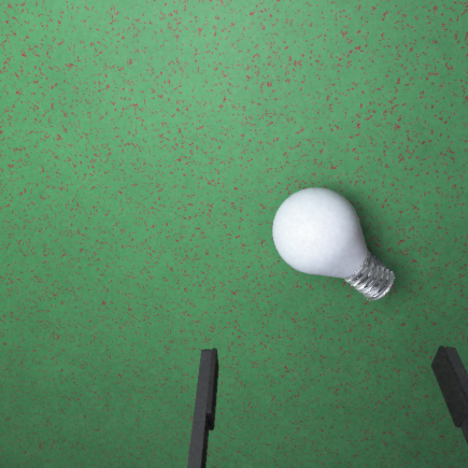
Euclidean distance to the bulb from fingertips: 106 millimetres
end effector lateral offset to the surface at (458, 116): right by 103 millimetres
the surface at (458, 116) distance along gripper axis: 154 millimetres
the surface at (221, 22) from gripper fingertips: 203 millimetres
